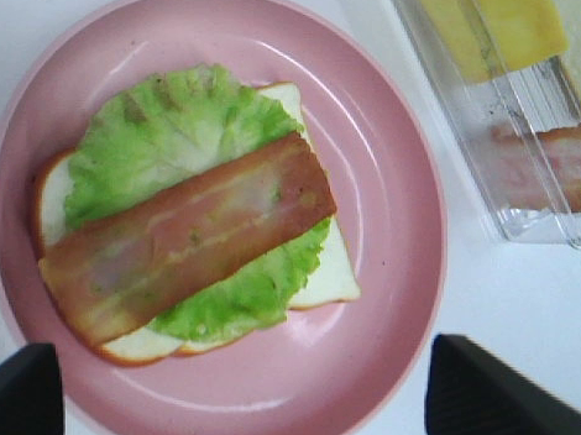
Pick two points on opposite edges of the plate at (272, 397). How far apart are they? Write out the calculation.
Actual size: about 20.7 cm
Endpoints: (54, 43), (379, 406)
Apparent size = sqrt((379 - 54)^2 + (406 - 43)^2) = 487 px
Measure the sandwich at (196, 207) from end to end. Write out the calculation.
Actual size: about 12.5 cm
Endpoints: (38, 258), (321, 168)
Apparent size = sqrt((321 - 38)^2 + (258 - 168)^2) = 297 px
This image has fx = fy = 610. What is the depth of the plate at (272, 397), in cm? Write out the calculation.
Distance = focal length * actual size / apparent size = 610 * 20.7 / 487 = 25.9 cm
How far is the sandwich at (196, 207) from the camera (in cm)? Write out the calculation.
Distance = focal length * actual size / apparent size = 610 * 12.5 / 297 = 25.7 cm
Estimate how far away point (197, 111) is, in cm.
25.9
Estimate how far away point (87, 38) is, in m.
0.246
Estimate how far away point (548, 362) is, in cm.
36.1
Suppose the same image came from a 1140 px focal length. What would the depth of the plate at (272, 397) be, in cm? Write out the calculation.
Distance = focal length * actual size / apparent size = 1140 * 20.7 / 487 = 48.5 cm
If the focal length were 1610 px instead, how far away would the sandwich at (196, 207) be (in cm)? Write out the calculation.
Distance = focal length * actual size / apparent size = 1610 * 12.5 / 297 = 67.8 cm
